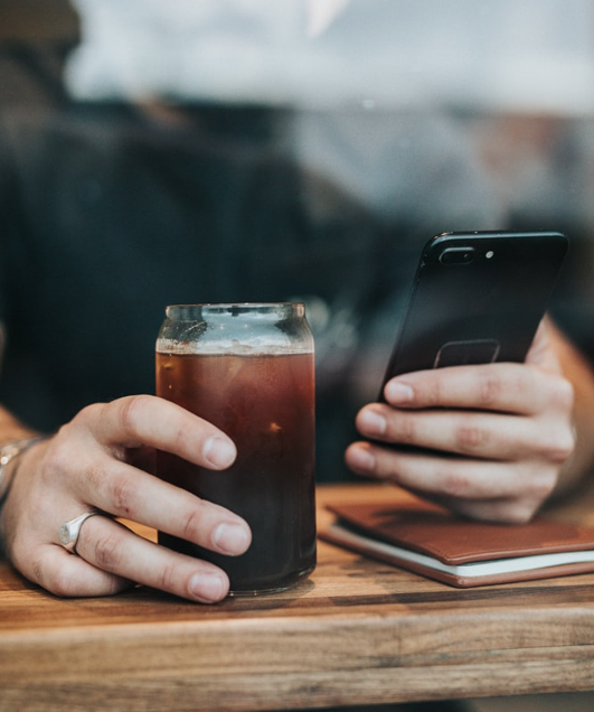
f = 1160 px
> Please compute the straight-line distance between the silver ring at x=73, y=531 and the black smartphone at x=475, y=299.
244 mm
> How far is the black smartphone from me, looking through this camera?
625 mm
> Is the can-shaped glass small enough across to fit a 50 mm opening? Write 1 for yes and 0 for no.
0
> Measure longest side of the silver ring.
20 mm
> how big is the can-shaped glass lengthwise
139 mm
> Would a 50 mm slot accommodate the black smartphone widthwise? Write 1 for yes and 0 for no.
0
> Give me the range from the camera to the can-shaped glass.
550 mm
